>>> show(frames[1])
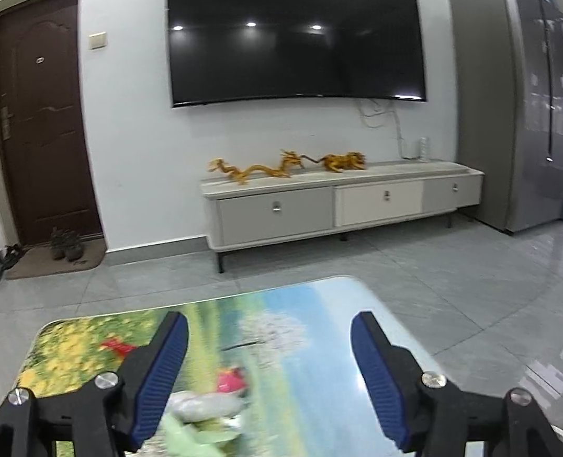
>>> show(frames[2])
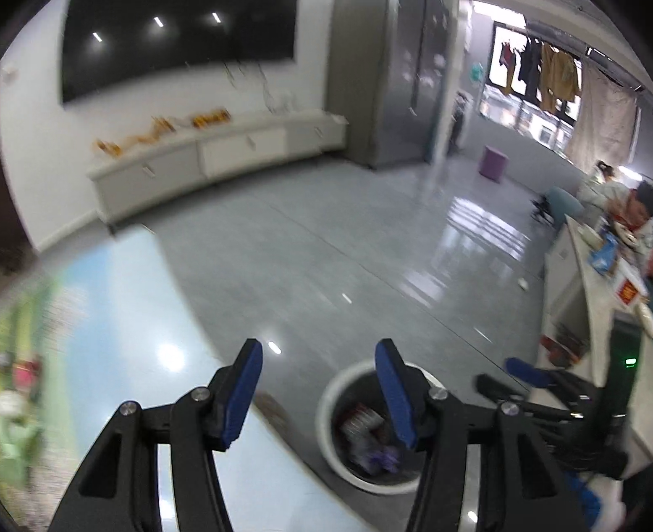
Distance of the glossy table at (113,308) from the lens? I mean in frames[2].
That's 0.24 metres.

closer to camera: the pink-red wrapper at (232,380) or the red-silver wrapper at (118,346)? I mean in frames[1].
The pink-red wrapper is closer to the camera.

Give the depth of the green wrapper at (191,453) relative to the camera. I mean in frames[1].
It's roughly 0.23 metres from the lens.

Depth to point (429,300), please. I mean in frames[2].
0.96 metres, roughly.

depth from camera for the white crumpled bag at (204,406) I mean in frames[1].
Looks like 0.29 metres.

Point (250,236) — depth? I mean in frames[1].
Roughly 1.55 metres.

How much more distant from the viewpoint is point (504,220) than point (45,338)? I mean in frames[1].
1.39 metres, approximately.

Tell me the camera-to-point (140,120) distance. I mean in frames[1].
Around 1.48 metres.

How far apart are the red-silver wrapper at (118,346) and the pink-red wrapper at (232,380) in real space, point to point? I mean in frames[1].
Roughly 0.18 metres.

